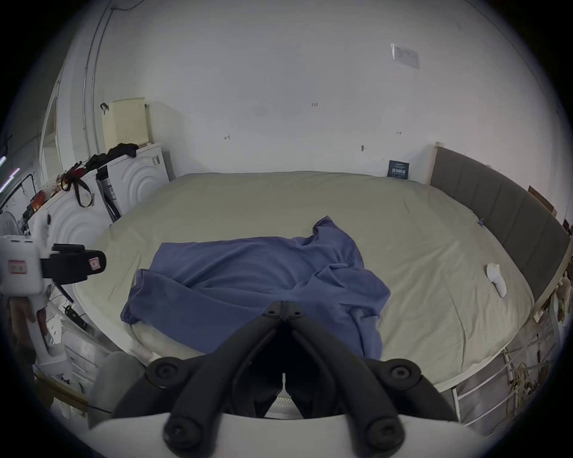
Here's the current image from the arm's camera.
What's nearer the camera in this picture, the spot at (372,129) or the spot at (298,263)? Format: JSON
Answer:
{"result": "spot at (298,263)"}
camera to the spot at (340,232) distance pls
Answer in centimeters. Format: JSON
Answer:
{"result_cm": 46.4}
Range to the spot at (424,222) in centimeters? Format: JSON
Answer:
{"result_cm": 52.7}
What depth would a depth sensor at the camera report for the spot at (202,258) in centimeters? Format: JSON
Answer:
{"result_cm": 40.3}
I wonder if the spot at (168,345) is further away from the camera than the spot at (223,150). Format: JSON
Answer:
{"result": false}
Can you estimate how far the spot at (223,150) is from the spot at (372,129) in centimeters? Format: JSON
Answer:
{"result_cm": 108.8}
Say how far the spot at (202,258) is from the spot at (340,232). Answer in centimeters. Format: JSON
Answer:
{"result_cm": 38.0}
